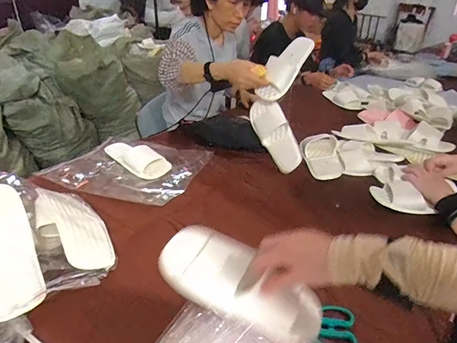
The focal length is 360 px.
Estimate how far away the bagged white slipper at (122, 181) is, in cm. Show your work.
Edges: (35, 175), (212, 152)
Physical size across the line of sight ≈ 50.7 cm
Size in the image = √((212 − 35)² + (175 − 152)²) = 178 px
Distance from the camera = focal length × physical size ÷ size in the image = 360 × 50.7 ÷ 178 = 102.5 cm
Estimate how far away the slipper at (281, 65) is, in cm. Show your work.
Edges: (302, 36), (263, 100)
Physical size across the line of sight ≈ 21.4 cm
Size in the image = √((302 − 263)² + (100 − 36)²) = 75 px
Distance from the camera = focal length × physical size ÷ size in the image = 360 × 21.4 ÷ 75 = 102.7 cm
